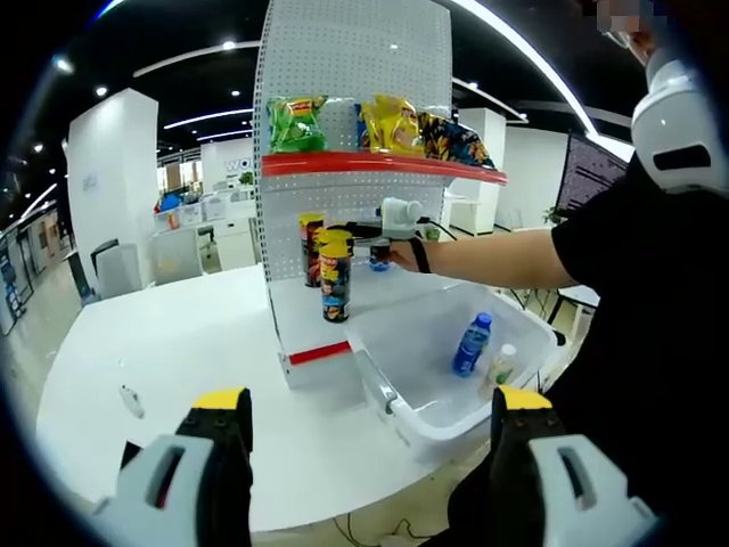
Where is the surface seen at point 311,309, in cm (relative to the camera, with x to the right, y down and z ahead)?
(-15.6, 8.5, 60.3)

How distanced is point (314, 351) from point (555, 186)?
5304mm

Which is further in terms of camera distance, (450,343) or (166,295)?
(166,295)

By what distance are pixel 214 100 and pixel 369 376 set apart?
528.5 cm

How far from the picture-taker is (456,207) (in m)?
4.507

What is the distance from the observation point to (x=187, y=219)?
6.232 ft

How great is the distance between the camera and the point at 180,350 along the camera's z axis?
59.9cm

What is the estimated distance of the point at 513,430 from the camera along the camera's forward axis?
6.2 cm

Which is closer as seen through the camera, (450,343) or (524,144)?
(450,343)

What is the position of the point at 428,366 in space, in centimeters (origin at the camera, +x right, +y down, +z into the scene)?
(16.1, 25.5, 63.5)

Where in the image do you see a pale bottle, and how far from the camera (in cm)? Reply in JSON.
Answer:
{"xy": [501, 365], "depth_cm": 47.2}

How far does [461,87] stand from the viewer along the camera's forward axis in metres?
2.986

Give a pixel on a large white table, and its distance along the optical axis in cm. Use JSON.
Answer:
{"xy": [171, 342], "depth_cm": 62.0}

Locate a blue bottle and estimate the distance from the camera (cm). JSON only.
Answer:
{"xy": [472, 343], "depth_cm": 54.5}

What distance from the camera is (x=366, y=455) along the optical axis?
1.345 ft

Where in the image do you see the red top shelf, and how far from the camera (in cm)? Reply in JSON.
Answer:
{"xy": [376, 168], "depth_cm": 44.0}

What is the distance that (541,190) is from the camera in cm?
386.7

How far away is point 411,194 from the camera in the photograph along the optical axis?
33.35 inches

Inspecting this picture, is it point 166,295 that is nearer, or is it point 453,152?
point 453,152

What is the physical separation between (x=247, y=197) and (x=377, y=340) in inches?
102.41

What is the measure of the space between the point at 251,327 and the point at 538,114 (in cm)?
581.5

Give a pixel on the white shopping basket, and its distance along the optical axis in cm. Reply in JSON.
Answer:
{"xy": [401, 401], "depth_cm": 30.9}
